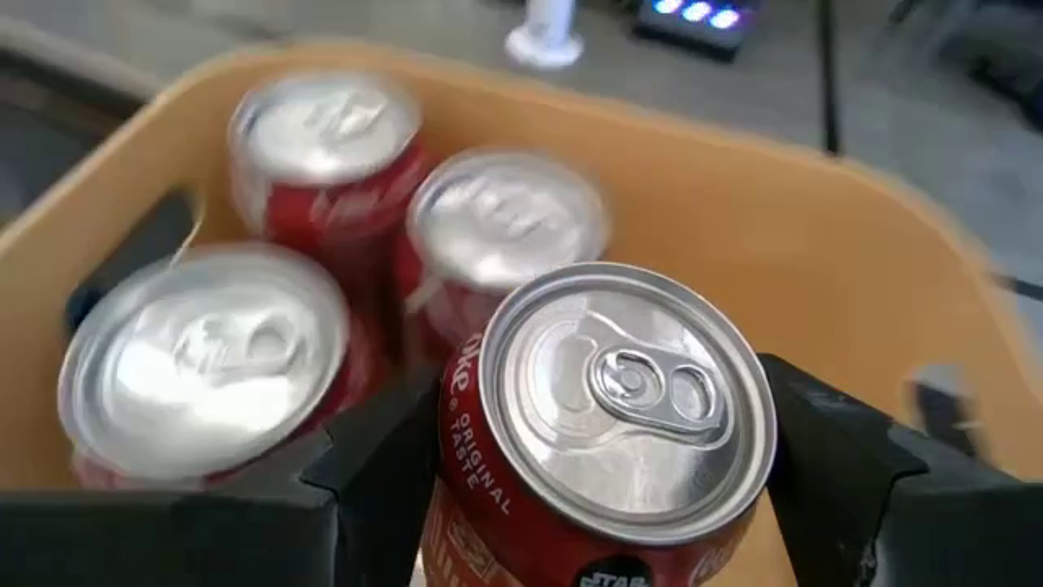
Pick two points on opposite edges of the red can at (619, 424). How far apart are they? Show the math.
True size ≈ 5.5 cm
Endpoints: (440, 424), (774, 424)
Size in the image = 774 - 440 = 334 px
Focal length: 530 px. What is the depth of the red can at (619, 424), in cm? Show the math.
Distance = focal length × true size / size in the image = 530 × 5.5 / 334 = 8.7 cm
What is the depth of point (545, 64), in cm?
205.2
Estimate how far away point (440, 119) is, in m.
0.20
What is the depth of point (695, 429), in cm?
8.8
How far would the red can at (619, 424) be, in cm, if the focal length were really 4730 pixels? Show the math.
Distance = focal length × true size / size in the image = 4730 × 5.5 / 334 = 77.9 cm
